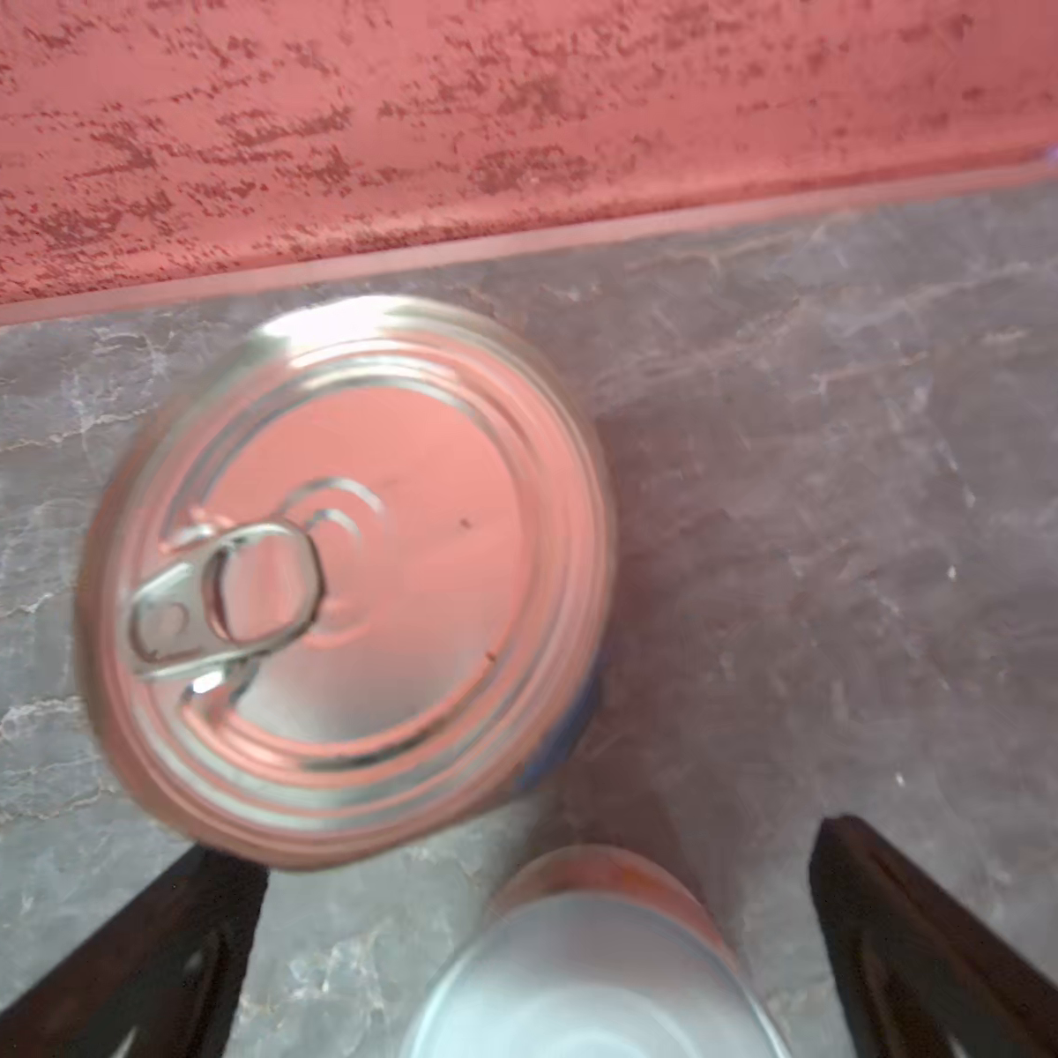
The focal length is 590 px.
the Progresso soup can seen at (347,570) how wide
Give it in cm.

8.5 cm

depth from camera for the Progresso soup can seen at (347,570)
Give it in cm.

9.3 cm

